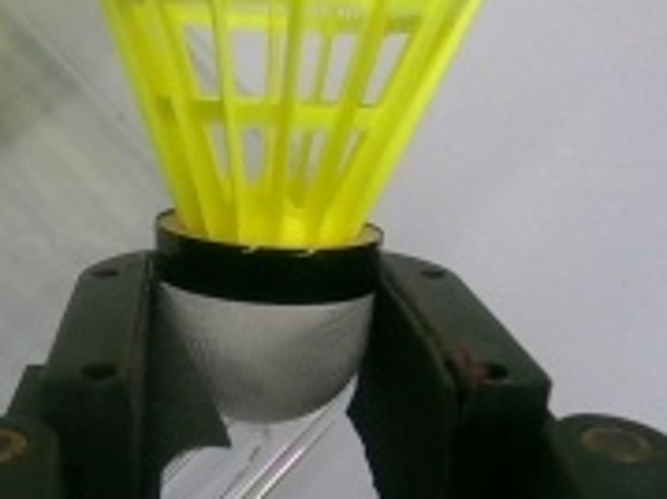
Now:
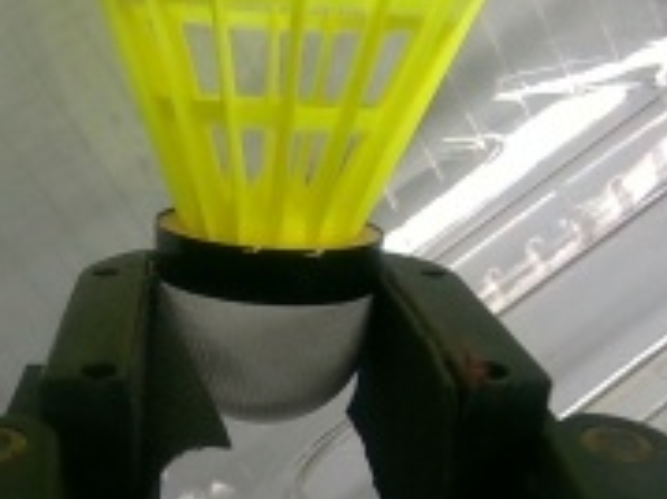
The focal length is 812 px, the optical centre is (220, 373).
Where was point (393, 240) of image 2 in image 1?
hidden
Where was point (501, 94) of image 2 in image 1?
hidden
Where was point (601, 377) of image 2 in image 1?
out of view
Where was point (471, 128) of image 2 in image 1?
hidden
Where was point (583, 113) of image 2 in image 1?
hidden
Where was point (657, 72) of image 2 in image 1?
hidden
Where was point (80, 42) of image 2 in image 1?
out of view
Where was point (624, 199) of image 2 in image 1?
hidden
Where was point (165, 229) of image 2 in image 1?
on the gripper
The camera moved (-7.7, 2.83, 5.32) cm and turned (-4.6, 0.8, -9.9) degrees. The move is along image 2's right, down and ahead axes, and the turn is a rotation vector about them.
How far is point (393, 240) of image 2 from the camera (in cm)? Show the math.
In image 1: hidden, so can't triangulate
Depth ~ 15.5 cm
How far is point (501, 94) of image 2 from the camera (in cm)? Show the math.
In image 1: hidden, so can't triangulate
Depth ~ 15.3 cm
